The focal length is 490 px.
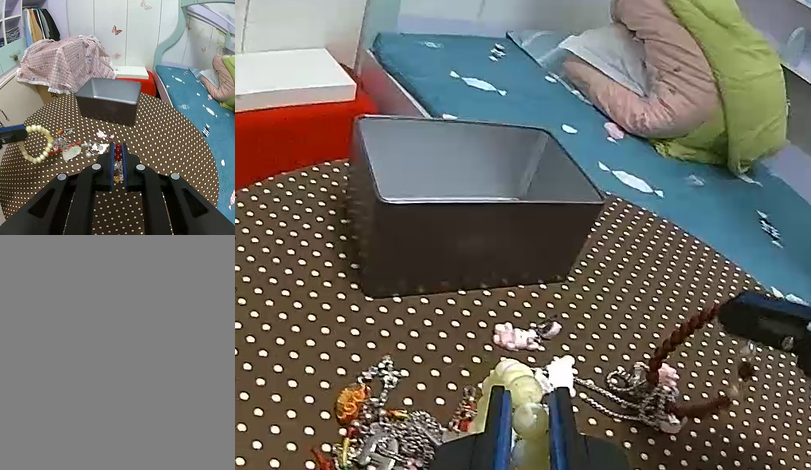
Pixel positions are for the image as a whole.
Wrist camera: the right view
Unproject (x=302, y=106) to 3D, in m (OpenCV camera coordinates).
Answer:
(-0.557, -0.336, 1.126)

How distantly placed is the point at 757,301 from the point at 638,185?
998mm

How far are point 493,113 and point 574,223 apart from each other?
97.0 cm

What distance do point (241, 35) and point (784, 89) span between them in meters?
1.648

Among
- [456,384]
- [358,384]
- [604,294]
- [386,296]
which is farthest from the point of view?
[604,294]

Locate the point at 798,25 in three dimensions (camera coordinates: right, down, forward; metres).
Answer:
(0.973, -0.768, 1.437)

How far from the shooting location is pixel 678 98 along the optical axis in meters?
1.297

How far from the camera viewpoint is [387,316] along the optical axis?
0.876 feet

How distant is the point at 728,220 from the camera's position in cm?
119.6

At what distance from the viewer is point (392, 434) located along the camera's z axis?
209mm

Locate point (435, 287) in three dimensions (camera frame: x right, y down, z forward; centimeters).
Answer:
(-5.2, 3.1, 29.0)

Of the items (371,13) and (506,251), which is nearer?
(506,251)

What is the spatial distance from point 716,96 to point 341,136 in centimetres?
103.8

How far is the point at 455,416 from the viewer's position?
231mm

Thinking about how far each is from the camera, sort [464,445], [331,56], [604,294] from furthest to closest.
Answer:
[331,56]
[604,294]
[464,445]

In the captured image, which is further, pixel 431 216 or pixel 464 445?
pixel 431 216

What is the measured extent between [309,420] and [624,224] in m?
0.310

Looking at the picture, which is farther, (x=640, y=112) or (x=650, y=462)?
(x=640, y=112)

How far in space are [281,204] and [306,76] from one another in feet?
3.401

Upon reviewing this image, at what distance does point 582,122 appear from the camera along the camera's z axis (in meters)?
1.357

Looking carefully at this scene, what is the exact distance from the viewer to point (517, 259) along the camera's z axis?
11.91 inches

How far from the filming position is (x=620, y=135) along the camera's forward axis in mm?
1373

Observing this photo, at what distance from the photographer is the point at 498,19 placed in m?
1.660
